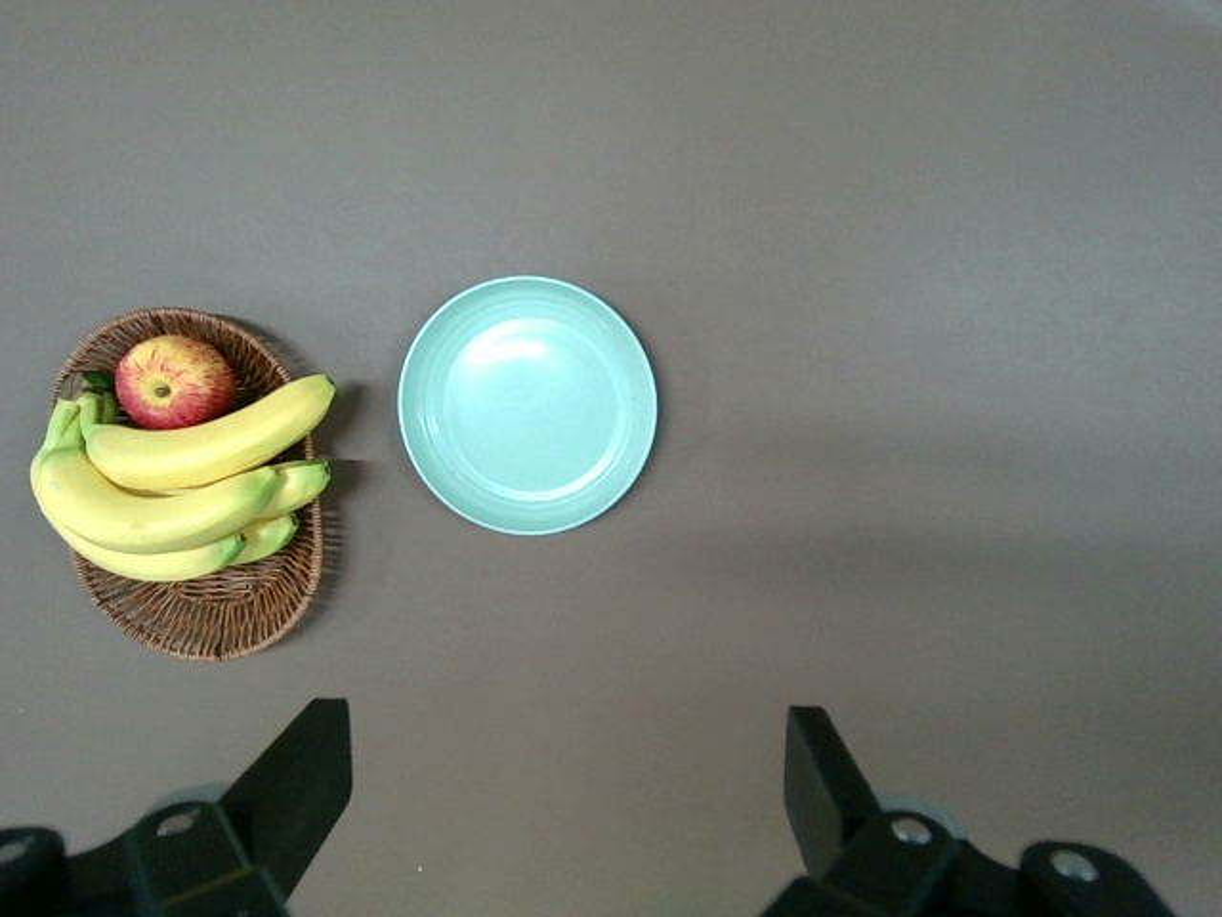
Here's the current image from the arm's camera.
Input: From the camera's view, to reach the brown wicker basket at column 231, row 612, which way must the pale mint plate at column 527, row 392 travel horizontally?
Output: Left.
Input: With an aperture of 0.15m, is the gripper too narrow for the pale mint plate at column 527, row 392? Write 1 for yes and 0 for no.
Output: 1
Input: Answer up or down. In the frame, which way is the pale mint plate at column 527, row 392 from the brown wicker basket at column 231, row 612?
Output: Up.
